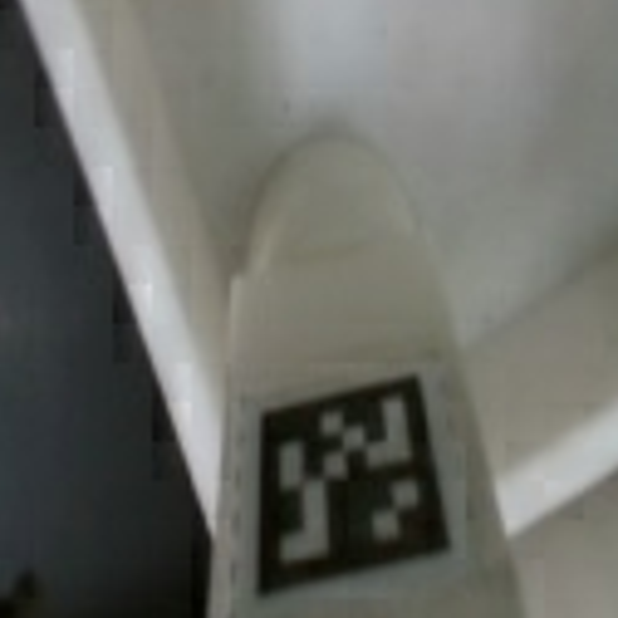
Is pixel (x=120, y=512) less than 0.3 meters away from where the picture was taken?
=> yes
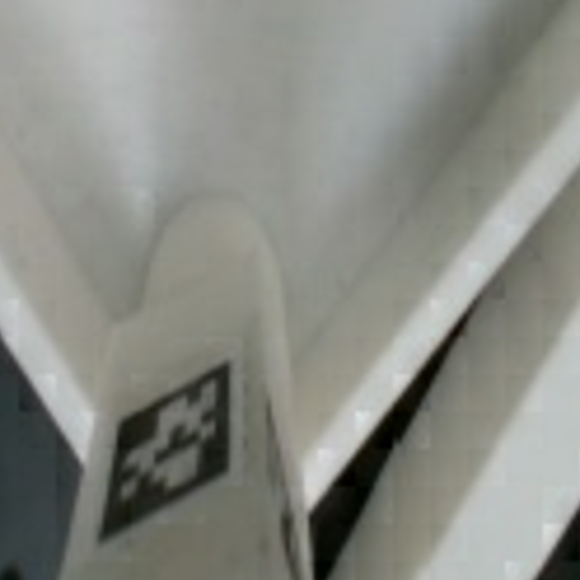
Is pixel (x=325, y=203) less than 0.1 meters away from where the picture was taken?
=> no
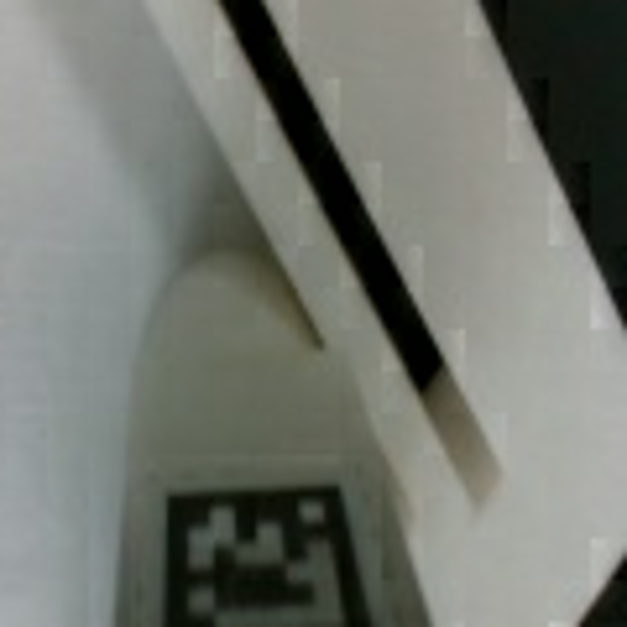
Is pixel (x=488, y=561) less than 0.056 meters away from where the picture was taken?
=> no
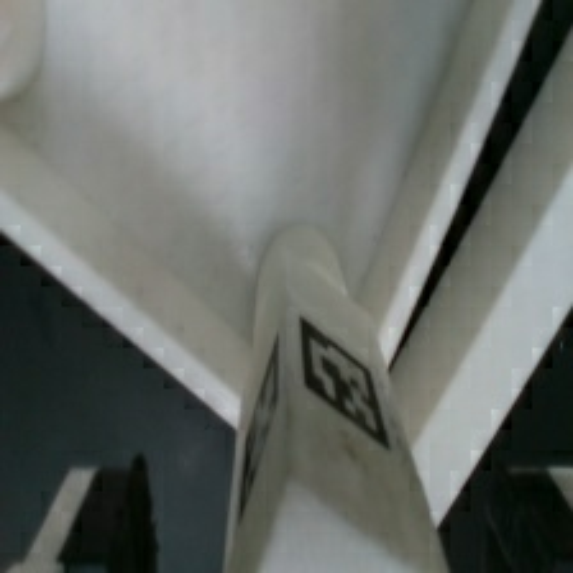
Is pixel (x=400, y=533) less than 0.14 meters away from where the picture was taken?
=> yes
